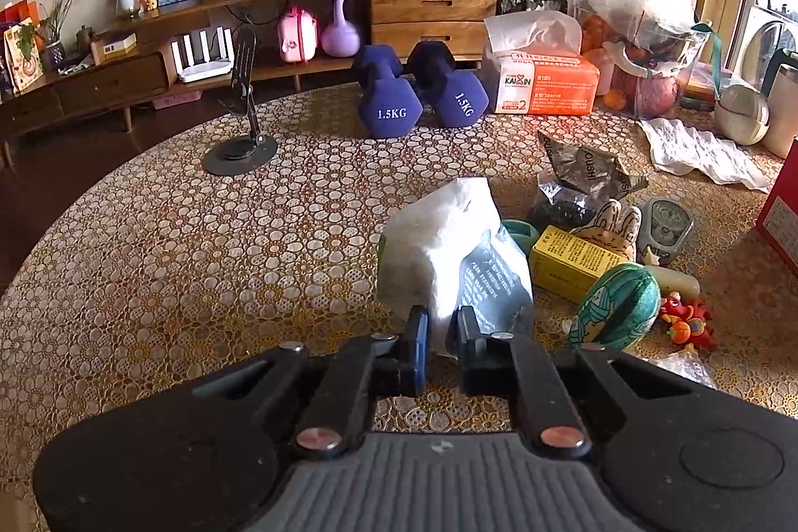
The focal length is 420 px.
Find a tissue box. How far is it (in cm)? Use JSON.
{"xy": [533, 67], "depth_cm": 45.6}
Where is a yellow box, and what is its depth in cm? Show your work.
Pixel: (567, 263)
Opposite edges: (561, 296), (585, 240)
Size in pixels = sqrt((585 - 561)^2 + (296 - 240)^2) = 61 px
Actual size: about 4.2 cm
Distance = focal length * actual size / size in pixels = 420 * 4.2 / 61 = 28.9 cm
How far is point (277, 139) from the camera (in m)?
0.433
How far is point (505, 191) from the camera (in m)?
0.375
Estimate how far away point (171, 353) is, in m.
0.224
